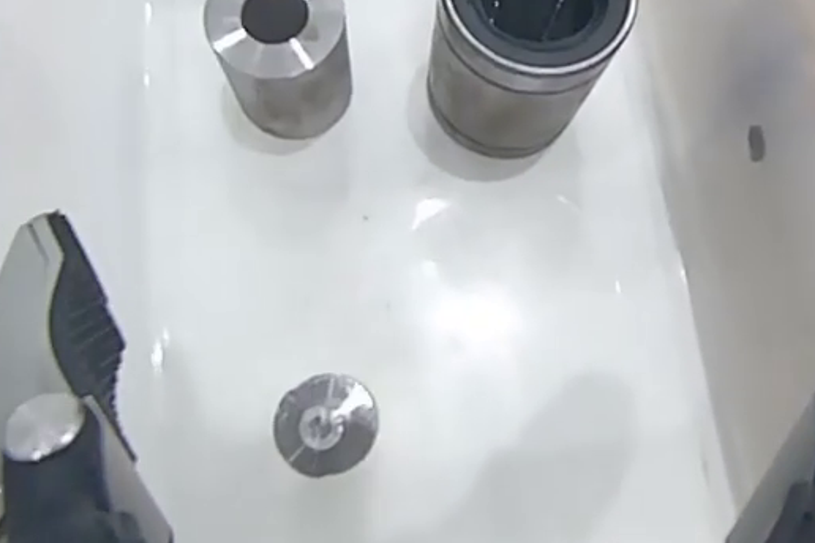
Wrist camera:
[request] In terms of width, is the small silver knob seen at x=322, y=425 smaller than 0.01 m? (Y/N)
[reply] N
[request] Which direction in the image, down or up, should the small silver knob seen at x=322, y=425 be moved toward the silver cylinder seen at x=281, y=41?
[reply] up
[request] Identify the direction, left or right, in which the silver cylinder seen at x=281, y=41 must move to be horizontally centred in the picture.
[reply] right
